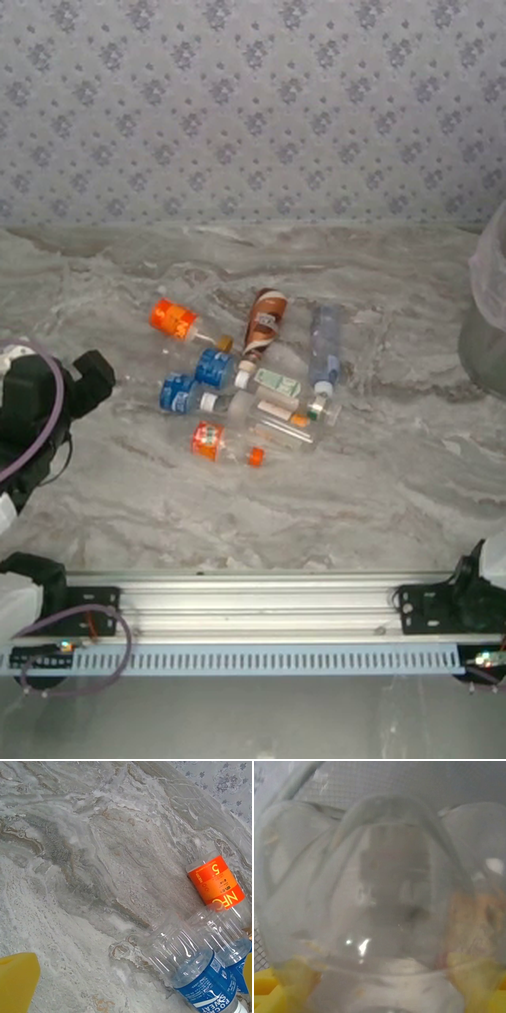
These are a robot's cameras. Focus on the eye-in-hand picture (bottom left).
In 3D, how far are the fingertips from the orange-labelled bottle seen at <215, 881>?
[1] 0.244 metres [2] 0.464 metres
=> [1]
